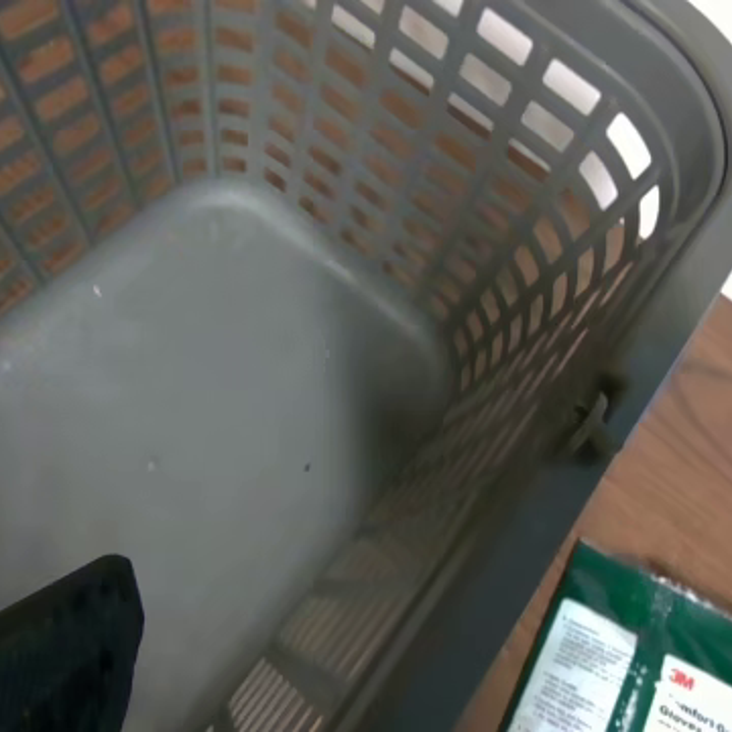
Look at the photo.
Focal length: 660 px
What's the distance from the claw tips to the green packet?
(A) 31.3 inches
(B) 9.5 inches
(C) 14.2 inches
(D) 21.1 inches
(C)
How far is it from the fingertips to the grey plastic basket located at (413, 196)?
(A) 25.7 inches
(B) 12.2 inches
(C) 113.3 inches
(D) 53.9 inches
(B)
